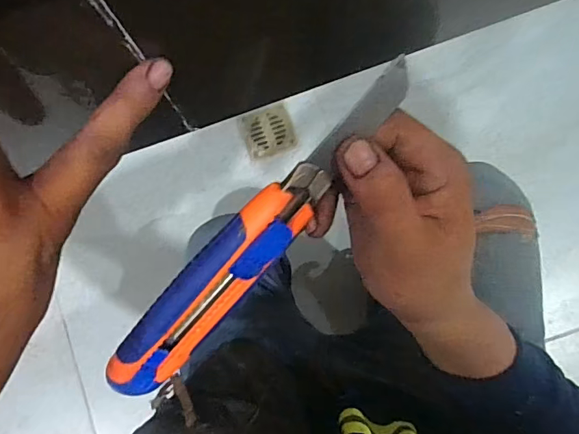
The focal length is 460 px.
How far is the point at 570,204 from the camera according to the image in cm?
89.7

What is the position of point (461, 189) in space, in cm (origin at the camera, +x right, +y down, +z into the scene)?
(8.3, -1.3, 22.4)

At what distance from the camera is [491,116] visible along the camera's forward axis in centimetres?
93.8

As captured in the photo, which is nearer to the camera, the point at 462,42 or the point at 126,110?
the point at 126,110

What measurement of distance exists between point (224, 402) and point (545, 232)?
77.7cm

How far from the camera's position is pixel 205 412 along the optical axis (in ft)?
1.285

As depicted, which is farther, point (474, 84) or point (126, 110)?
point (474, 84)

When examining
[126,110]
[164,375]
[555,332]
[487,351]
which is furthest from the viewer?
[555,332]

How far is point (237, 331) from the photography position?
52.9cm

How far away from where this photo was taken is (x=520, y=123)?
3.015 ft

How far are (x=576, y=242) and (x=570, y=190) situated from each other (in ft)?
0.332

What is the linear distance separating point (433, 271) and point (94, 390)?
85.6 cm

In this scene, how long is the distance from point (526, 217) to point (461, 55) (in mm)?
653

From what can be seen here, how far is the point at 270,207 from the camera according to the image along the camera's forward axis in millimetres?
204

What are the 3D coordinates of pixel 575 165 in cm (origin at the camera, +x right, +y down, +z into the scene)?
(55.3, -9.9, 90.0)

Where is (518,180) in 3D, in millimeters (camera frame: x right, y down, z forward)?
(457, -72, 927)

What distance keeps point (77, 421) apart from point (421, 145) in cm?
91.5

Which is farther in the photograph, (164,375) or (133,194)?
(133,194)

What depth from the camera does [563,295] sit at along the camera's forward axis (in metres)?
0.886

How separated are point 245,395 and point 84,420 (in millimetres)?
646

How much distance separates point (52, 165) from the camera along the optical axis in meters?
0.196

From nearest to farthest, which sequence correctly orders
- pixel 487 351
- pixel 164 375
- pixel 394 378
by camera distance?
pixel 164 375, pixel 487 351, pixel 394 378

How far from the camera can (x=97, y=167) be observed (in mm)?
198
